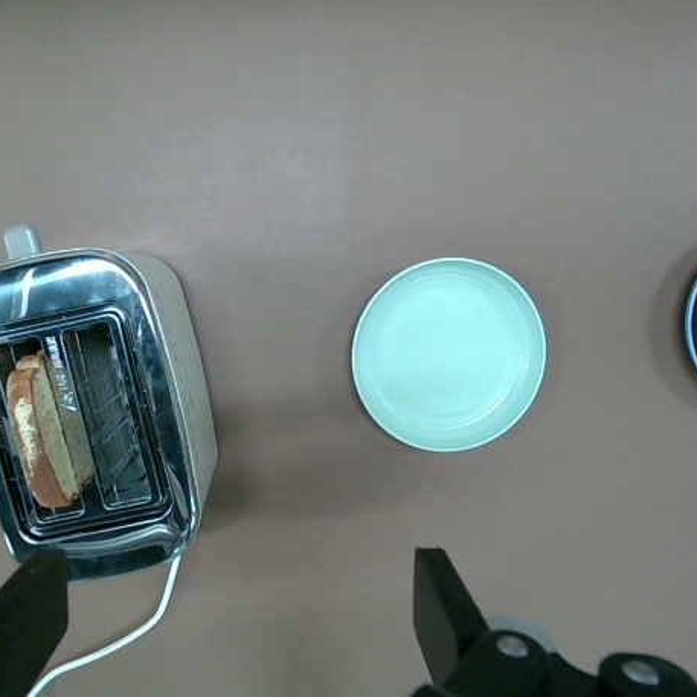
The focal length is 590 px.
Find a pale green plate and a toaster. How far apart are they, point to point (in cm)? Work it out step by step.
Pale green plate: pixel (449, 345), depth ≈ 61.1 cm
Toaster: pixel (102, 311), depth ≈ 42.5 cm
Offset in the image plane ≈ 30.4 cm
Depth offset = 61.1 - 42.5 = 18.6 cm
Distance = sqrt(offset in the image plane^2 + depth offset^2) = sqrt(30.4^2 + 18.6^2) = 35.6 cm
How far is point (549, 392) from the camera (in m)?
0.62
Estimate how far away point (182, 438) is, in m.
0.44
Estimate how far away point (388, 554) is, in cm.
64.3
